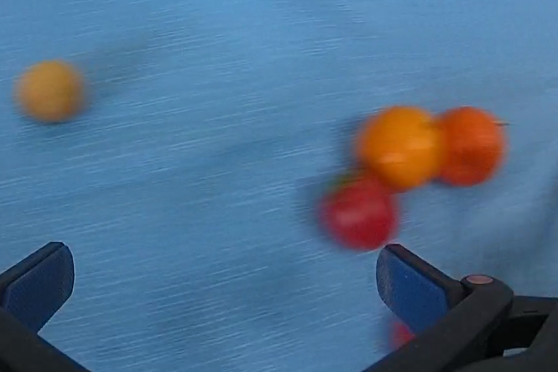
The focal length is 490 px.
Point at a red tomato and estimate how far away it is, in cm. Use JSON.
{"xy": [358, 212], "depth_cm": 18.2}
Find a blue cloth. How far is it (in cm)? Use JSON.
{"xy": [209, 205], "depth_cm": 19.0}
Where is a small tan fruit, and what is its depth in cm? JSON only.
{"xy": [50, 92], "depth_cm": 18.4}
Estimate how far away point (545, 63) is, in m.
0.255
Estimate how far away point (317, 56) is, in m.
0.228
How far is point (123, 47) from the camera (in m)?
0.217
